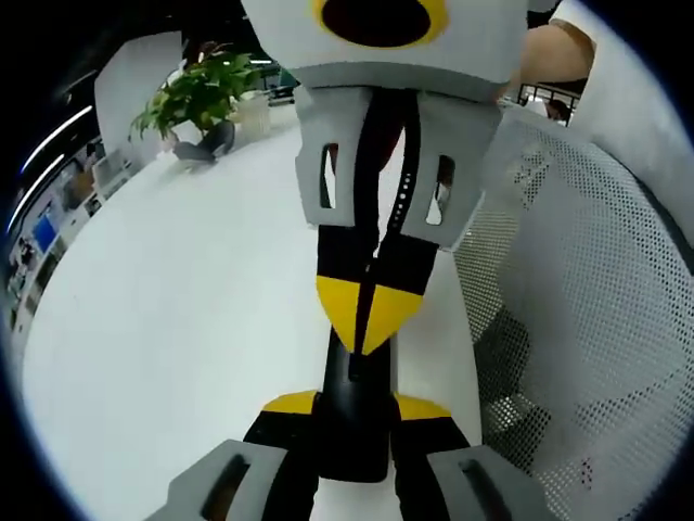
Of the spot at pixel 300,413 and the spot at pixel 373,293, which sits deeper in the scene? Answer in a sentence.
I'd go with the spot at pixel 373,293.

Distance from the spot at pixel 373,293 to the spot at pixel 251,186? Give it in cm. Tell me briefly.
About 29.5 centimetres.

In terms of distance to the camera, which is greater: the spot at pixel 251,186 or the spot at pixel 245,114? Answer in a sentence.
The spot at pixel 245,114 lies farther out.

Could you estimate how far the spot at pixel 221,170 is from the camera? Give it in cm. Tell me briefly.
Looks like 36.4 centimetres.

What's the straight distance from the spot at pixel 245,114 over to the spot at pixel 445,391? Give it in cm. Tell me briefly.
Estimated: 64.3 centimetres.

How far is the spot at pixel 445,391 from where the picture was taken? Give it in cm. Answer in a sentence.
It's about 12.7 centimetres away.

